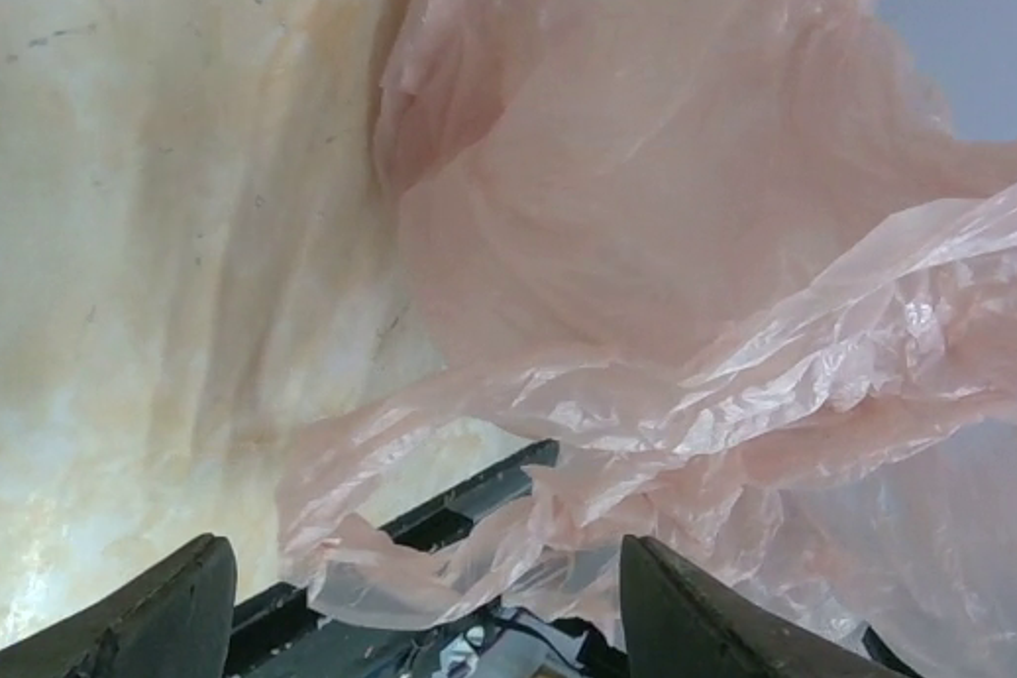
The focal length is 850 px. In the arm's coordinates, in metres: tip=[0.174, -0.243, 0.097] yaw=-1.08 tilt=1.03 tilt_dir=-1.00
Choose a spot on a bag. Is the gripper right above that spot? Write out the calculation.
Bag: pixel (858, 333)
Spot straight below the gripper: (80, 388)
Gap right in the picture ~ 0.081 m
Gap up in the picture ~ 0.017 m
Picture right, in the arm's axes = (cos(yaw), sin(yaw)) = (cos(-1.08), sin(-1.08)) = (0.471, -0.882)
Picture up, in the arm's axes = (-sin(yaw), cos(yaw)) = (0.882, 0.471)
Move = gap right * picture right + gap up * picture up = 0.081 * (0.471, -0.882) + 0.017 * (0.882, 0.471) = (0.053, -0.063) m
Goal = tip + move = (0.174, -0.243) + (0.053, -0.063) = (0.227, -0.306) m
Length of the move = sqrt(0.053**2 + (-0.063)**2) = 0.082 m
Lined up (within 0.02 m)? 0.082 >= 0.02, so no
